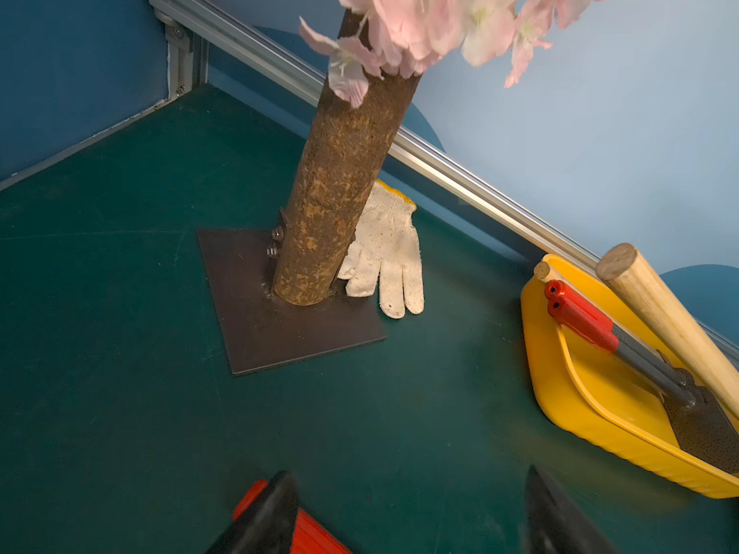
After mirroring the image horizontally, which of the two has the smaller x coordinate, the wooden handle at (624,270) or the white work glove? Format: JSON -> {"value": "the wooden handle"}
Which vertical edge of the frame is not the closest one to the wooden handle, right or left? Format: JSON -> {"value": "left"}
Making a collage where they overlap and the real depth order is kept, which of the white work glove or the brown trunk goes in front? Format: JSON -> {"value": "the brown trunk"}
